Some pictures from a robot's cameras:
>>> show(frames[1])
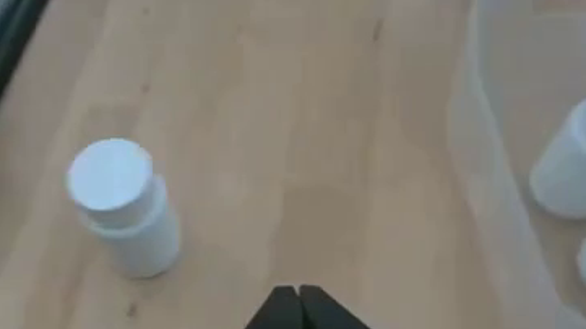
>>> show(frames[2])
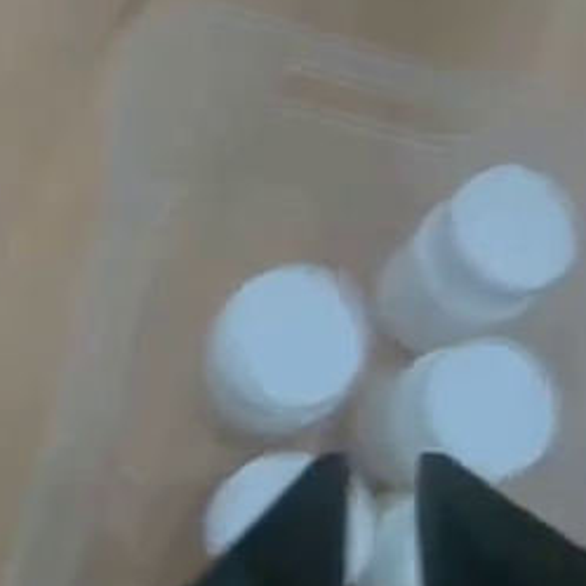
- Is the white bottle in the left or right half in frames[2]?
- right
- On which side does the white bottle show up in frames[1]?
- left
